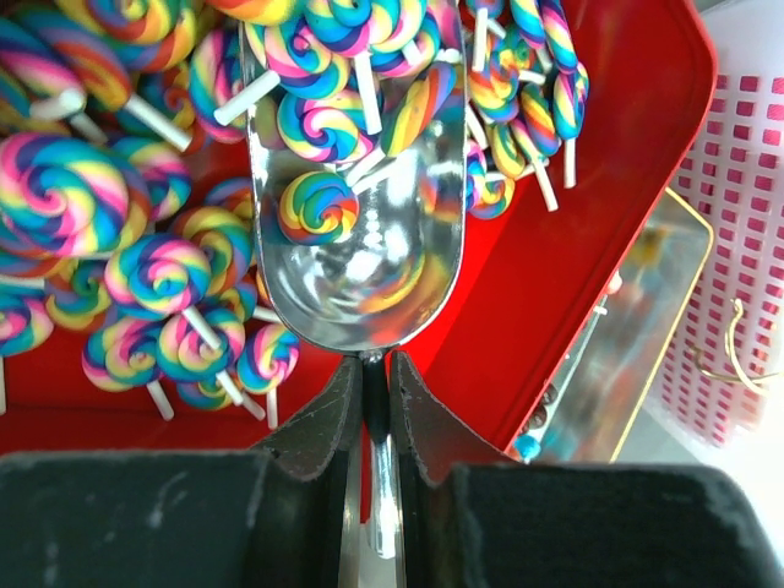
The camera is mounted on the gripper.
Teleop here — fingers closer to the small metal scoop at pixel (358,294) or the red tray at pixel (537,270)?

small metal scoop

